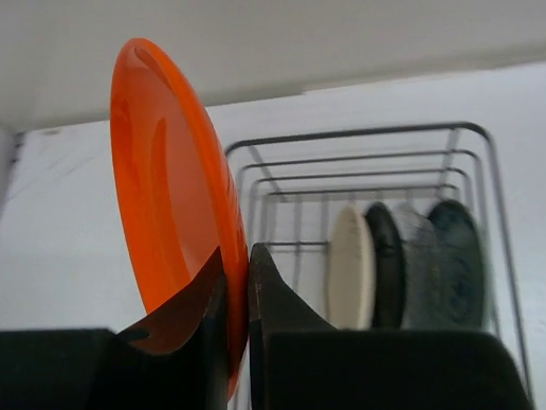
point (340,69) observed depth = 53.5 cm
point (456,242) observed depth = 35.2 cm
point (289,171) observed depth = 52.7 cm
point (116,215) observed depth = 57.4 cm
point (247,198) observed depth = 52.9 cm
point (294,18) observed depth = 45.5 cm
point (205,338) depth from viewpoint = 7.2 cm
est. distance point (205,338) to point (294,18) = 44.7 cm
